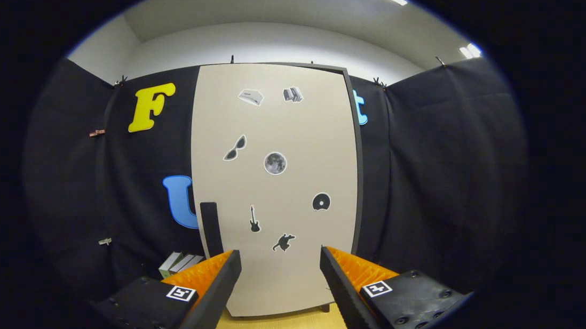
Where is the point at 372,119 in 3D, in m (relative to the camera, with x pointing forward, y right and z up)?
(1.214, 0.617, 0.401)

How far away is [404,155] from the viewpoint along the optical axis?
3.675 ft

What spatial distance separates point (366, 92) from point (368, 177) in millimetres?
772

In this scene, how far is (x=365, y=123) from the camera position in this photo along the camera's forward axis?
3.914 feet

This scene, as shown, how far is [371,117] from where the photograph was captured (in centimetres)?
121.0

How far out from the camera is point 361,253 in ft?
3.98

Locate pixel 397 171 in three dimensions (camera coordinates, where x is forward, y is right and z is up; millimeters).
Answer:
(1186, 816, -51)

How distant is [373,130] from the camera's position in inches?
47.63

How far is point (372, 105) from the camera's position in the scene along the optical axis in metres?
1.22

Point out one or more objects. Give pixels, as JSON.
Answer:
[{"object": "door", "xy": [300, 137]}, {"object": "dark upright handle", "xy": [211, 227]}, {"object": "boxes", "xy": [179, 263]}]

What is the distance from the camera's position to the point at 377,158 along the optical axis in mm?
1215

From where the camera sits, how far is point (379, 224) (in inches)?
48.29
